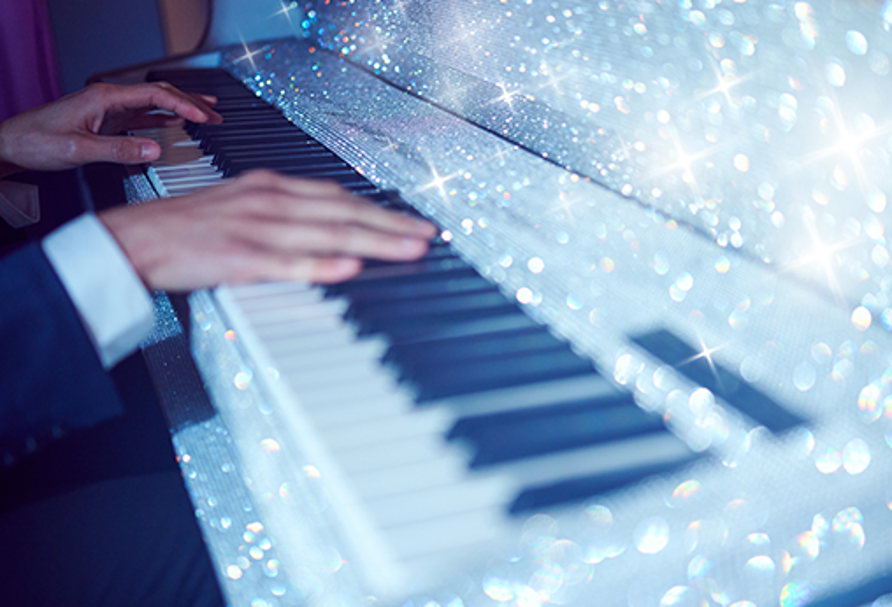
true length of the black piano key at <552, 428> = 8.8 centimeters.
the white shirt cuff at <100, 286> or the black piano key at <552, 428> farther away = The white shirt cuff.
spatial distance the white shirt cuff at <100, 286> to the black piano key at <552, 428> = 25.4 centimeters.
